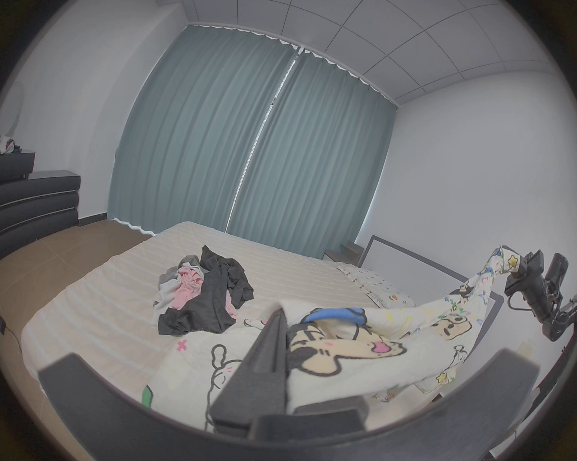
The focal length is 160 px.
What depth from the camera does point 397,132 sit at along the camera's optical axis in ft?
5.478

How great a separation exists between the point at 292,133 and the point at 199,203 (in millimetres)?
1295

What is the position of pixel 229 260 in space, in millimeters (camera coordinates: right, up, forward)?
(-289, -151, 738)

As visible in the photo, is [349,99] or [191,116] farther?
[349,99]

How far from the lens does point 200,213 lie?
62.63 inches

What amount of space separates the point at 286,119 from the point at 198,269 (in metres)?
1.729

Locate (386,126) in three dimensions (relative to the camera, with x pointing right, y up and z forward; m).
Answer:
(1.416, 1.492, 1.733)

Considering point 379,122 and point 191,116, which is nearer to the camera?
point 191,116

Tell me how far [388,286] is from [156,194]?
2.572 meters

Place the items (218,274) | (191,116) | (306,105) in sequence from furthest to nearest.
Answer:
(306,105) → (191,116) → (218,274)

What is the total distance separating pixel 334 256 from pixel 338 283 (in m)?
0.846

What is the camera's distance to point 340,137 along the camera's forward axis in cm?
166.7

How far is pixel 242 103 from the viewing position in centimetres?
137.3

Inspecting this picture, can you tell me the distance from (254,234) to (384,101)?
8.779 ft

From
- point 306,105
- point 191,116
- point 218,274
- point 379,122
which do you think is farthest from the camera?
point 379,122

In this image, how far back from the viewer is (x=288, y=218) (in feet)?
5.912

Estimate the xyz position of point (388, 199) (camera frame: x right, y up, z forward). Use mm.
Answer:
(1225, 382, 1661)

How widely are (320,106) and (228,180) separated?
54.91 inches

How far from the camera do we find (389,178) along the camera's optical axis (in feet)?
5.600

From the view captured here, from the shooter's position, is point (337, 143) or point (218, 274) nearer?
point (218, 274)

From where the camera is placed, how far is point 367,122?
167.3 centimetres

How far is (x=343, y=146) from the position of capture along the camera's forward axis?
1.705 meters

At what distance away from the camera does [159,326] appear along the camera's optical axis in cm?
33.2
